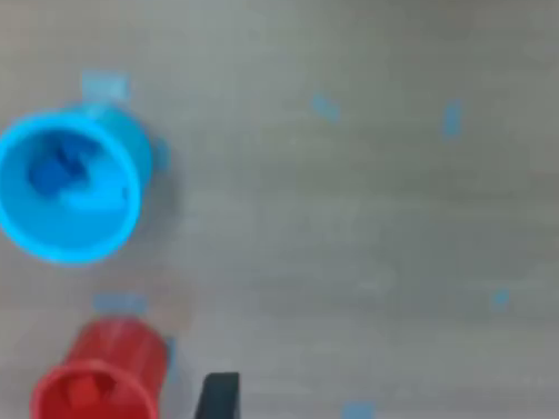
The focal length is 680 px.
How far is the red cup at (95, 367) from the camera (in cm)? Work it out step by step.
True size ≈ 9.3 cm
Edges: (53, 367), (166, 367)
Size in pixels = 166 - 53 = 113 px
Distance = focal length × true size / size in pixels = 680 × 9.3 / 113 = 56.0 cm
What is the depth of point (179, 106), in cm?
50.0
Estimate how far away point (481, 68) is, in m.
0.48
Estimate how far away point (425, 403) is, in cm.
58.3
